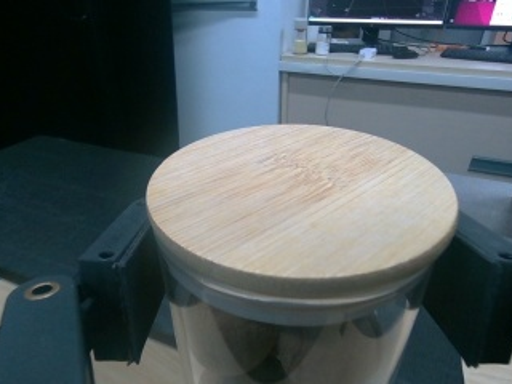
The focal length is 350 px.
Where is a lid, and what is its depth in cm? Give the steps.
Position in the image: (301, 212)
Endpoints: (149, 212), (456, 212)
Size in the image = 456 − 149 = 307 px
Real size ≈ 5.8 cm
Depth = focal length × real size / size in the image = 350 × 5.8 / 307 = 6.6 cm
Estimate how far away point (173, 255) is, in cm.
6.1
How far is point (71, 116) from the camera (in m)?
1.376
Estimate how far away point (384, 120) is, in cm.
140.9
